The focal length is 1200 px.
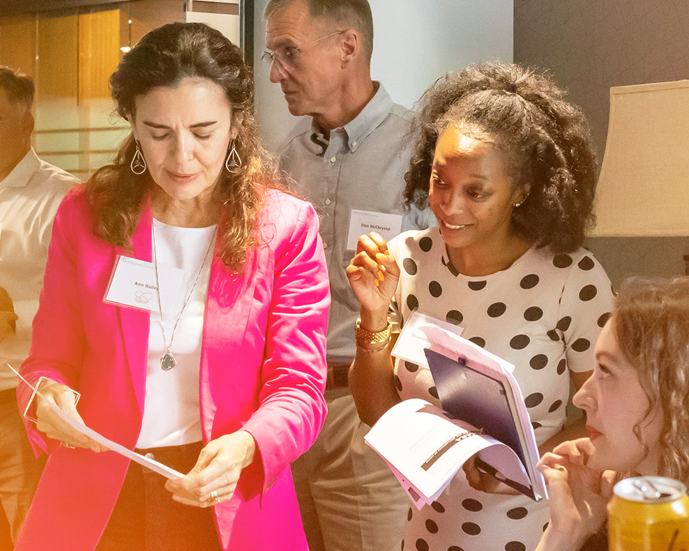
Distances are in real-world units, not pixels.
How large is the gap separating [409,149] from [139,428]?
4.03ft

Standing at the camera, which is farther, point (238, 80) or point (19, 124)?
point (19, 124)

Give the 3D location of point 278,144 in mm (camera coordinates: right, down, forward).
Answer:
(-181, -356, 3307)

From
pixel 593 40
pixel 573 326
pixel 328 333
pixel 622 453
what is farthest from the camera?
pixel 593 40

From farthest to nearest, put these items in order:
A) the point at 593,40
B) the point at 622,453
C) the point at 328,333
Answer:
the point at 593,40
the point at 328,333
the point at 622,453

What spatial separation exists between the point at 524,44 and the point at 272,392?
199cm

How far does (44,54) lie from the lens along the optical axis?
3.01 metres

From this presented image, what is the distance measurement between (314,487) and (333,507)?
0.07 meters

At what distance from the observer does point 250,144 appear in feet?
7.04

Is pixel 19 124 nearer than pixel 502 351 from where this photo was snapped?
No

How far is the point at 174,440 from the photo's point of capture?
6.52 feet

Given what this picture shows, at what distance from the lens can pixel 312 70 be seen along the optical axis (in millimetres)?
2907

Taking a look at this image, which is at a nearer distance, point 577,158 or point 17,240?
point 577,158

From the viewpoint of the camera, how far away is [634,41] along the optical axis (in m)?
3.36

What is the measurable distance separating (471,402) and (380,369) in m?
0.44

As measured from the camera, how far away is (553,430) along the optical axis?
2.30 m

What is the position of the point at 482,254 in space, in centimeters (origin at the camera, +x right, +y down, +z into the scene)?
(27, -4, 237)

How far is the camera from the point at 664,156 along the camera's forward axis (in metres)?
2.62

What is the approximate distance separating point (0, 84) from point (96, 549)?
1.42 meters

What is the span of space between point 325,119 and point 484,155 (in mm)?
712

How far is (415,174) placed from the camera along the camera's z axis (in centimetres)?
265

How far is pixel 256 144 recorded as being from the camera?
7.11 feet

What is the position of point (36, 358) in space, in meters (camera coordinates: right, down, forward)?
(-0.53, 0.14, 2.03)
